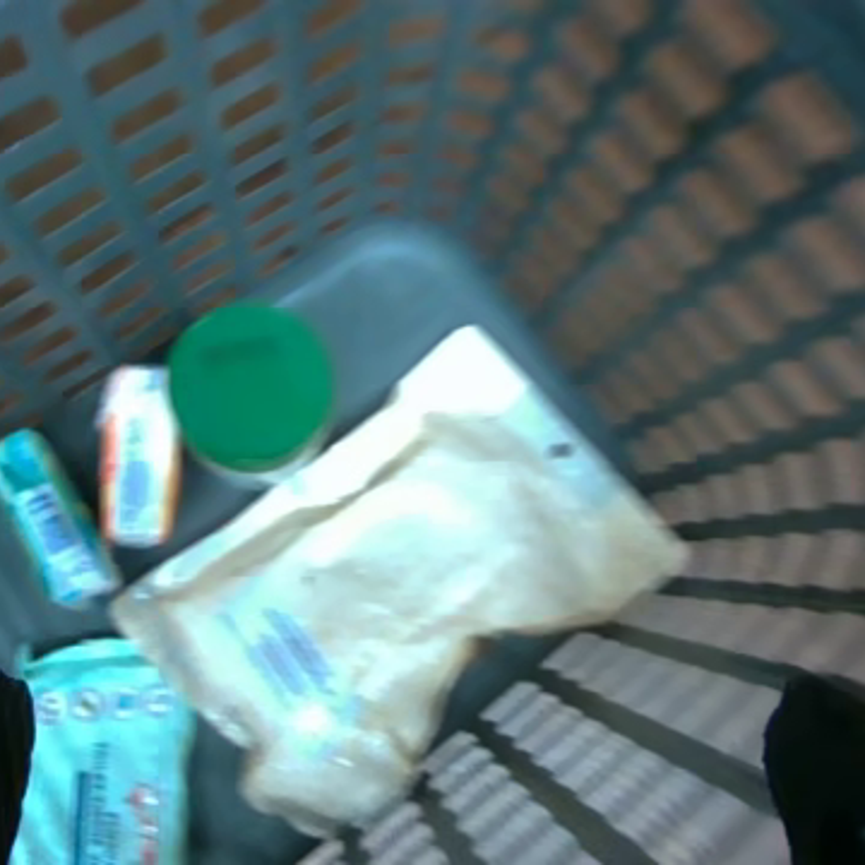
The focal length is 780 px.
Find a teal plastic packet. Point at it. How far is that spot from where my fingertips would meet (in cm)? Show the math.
Where the fingertips would meet: pixel (385, 711), depth ≈ 9.5 cm
Teal plastic packet: pixel (78, 573), depth ≈ 31.9 cm
Forward = object depth − fingertip depth = 31.9 − 9.5 = 22.4 cm
Right of the fingertips ≈ -12.8 cm
Down from the fingertips ≈ 2.3 cm
Distance = √(forward² + right² + down²) = √(22.4² + (-12.8)² + 2.3²) = 25.9 cm
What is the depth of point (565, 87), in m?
0.28
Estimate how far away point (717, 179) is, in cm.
24.9
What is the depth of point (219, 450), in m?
0.30
